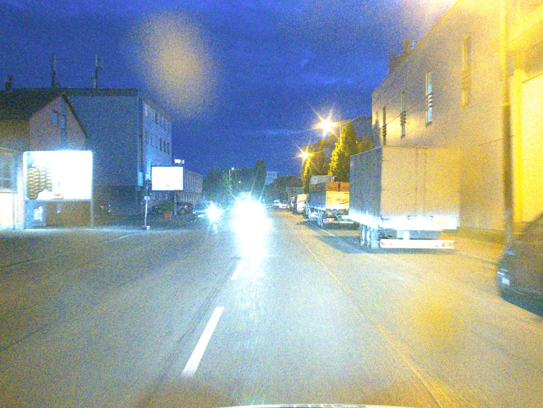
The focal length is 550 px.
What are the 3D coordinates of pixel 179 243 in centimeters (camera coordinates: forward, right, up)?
(2174, -363, -149)

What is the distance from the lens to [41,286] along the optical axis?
36.0ft

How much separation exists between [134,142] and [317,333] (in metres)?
56.7

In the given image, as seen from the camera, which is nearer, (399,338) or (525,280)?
(399,338)

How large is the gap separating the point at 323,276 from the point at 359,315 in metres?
3.97

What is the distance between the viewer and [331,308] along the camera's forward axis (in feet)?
26.2

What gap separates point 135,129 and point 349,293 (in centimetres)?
5443

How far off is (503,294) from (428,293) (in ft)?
4.20

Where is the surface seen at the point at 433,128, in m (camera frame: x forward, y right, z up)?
(32.93, 9.87, 4.40)

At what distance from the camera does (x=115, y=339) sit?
20.6 ft

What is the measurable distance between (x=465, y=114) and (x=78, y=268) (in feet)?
67.8

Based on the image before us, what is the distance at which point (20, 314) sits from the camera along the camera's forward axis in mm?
7994

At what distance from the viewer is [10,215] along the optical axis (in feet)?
104

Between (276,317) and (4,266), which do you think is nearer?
(276,317)

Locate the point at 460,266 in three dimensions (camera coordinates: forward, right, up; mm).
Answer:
(13260, 4623, -1464)

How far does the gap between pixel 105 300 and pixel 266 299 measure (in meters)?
2.55

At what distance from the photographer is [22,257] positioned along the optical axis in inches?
697

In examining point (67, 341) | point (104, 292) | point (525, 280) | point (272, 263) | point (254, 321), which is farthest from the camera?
point (272, 263)

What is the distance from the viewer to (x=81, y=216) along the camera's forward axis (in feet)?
142

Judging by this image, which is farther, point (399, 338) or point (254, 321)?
point (254, 321)

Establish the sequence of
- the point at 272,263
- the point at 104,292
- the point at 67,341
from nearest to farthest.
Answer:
the point at 67,341 < the point at 104,292 < the point at 272,263

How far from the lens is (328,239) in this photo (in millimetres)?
23782

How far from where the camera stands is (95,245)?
22.4m
